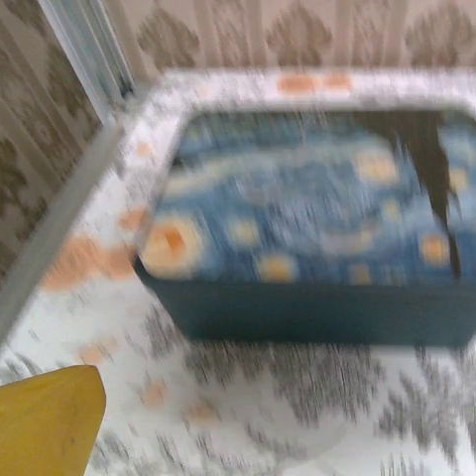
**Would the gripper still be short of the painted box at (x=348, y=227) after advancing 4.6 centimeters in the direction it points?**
yes

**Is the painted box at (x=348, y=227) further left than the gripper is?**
no

